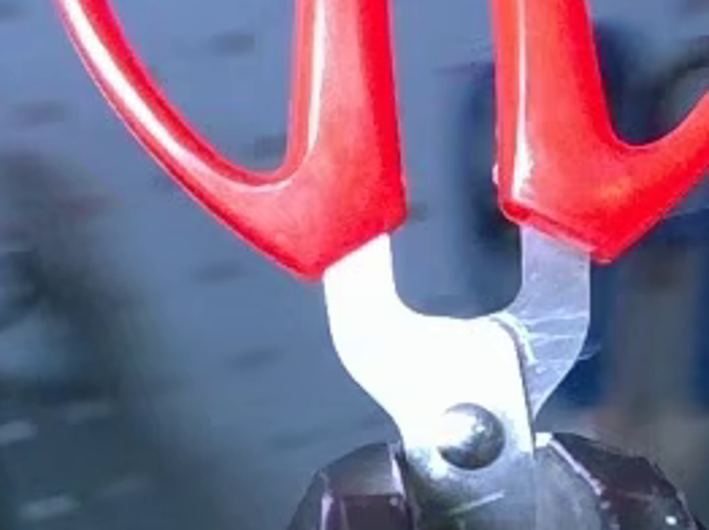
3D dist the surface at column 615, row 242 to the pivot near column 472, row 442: 2.3 centimetres
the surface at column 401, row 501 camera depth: 8.3 centimetres
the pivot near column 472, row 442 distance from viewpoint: 9.8 centimetres
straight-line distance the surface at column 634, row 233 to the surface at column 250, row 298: 17.0 centimetres
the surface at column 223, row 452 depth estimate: 27.9 centimetres
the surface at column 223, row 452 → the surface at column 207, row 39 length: 10.5 centimetres
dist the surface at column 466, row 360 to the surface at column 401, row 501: 2.1 centimetres
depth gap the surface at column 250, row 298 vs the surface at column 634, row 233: 16.2 centimetres
